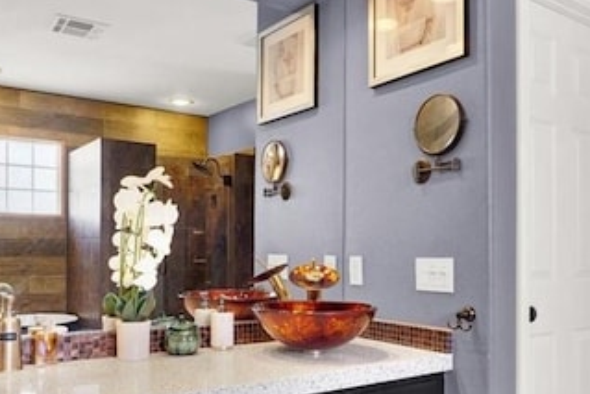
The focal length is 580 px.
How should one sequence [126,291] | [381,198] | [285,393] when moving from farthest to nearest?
[381,198] > [126,291] > [285,393]

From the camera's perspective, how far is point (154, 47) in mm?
2743

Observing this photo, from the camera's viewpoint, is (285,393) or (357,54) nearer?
(285,393)

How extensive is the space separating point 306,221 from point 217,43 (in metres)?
0.93

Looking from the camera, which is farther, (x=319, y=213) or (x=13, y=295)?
(x=319, y=213)

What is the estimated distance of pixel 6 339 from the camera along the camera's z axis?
1.67 metres

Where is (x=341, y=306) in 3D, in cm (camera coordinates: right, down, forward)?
(18, 43, 225)

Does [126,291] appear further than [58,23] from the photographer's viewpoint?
No

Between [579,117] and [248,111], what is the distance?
1437 millimetres

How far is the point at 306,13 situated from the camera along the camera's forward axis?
274cm

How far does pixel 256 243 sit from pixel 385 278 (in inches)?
22.8

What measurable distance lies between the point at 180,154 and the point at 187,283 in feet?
1.61

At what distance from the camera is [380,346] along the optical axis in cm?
219

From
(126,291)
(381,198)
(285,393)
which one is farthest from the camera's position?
(381,198)

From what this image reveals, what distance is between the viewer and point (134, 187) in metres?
2.08

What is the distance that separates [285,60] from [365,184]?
0.74 meters

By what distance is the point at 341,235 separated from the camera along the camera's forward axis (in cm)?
254

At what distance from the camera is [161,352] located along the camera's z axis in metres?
2.00

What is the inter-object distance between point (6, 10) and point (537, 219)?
2.29 meters

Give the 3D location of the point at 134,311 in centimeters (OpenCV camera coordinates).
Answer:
(-54, 39, 192)

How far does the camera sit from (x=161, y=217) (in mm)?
2033

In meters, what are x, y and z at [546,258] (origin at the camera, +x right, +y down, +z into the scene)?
(1.00, 0.25, 2.34)

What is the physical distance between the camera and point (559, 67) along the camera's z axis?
2.49 metres
